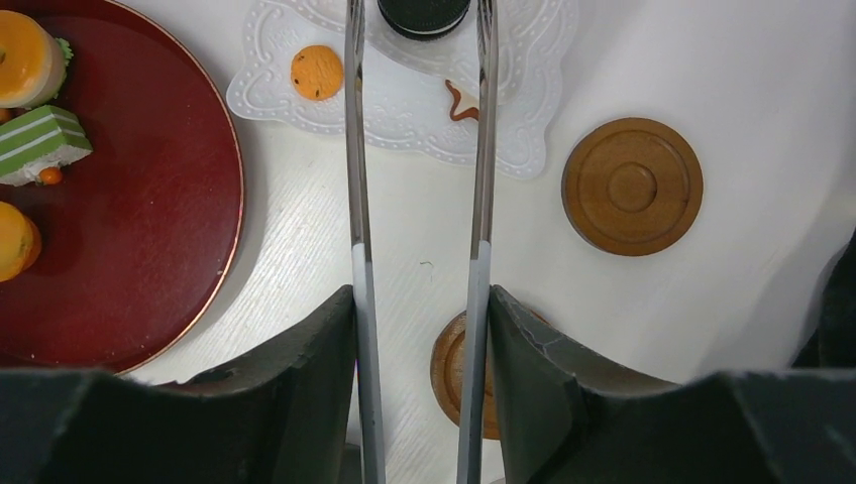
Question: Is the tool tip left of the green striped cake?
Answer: No

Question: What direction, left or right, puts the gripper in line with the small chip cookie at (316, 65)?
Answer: Left

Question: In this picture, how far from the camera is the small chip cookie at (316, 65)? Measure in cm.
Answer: 34.0cm

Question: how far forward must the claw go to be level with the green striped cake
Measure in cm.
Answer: 17.9cm

